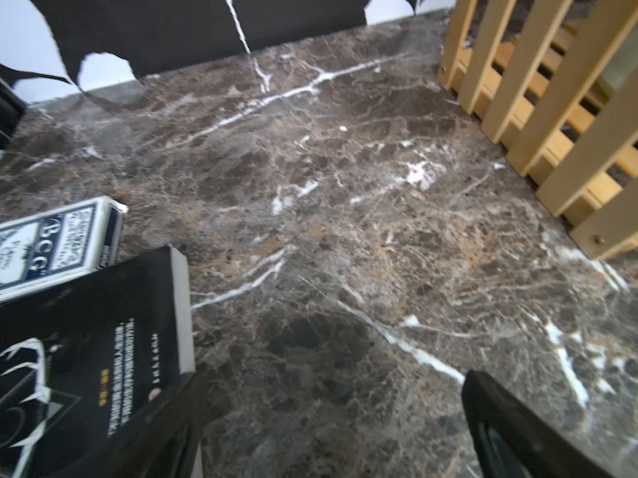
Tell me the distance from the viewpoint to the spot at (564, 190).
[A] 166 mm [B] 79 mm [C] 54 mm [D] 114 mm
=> A
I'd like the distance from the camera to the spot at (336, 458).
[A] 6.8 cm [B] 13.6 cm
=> B
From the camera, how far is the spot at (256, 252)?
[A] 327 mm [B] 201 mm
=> B
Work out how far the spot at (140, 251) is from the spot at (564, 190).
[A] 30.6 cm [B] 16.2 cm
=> A
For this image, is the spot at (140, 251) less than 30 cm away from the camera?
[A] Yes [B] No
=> A
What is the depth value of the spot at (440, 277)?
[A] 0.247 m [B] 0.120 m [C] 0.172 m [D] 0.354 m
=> C
